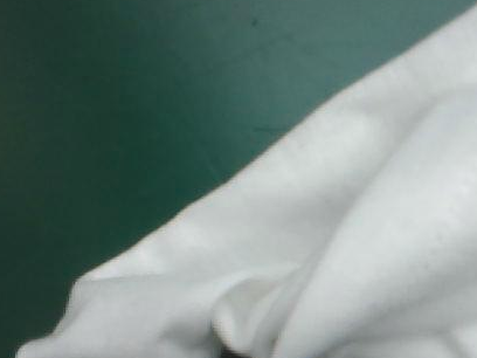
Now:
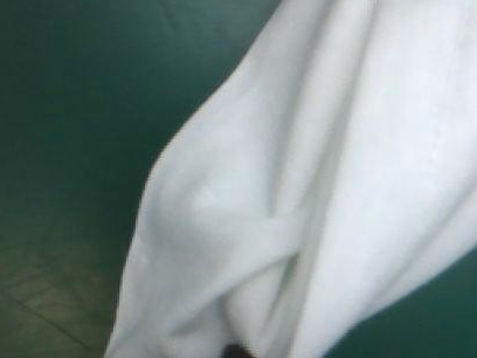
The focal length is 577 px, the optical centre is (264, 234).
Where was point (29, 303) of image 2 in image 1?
out of view
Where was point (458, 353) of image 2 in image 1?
out of view
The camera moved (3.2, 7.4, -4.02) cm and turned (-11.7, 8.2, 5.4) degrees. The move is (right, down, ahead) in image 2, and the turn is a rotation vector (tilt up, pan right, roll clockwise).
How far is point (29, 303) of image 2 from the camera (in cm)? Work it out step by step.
Match in image 1: out of view, so can't triangulate
Estimated depth ~ 18.4 cm
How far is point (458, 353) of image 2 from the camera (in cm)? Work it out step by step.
Match in image 1: out of view, so can't triangulate
Estimated depth ~ 18.9 cm
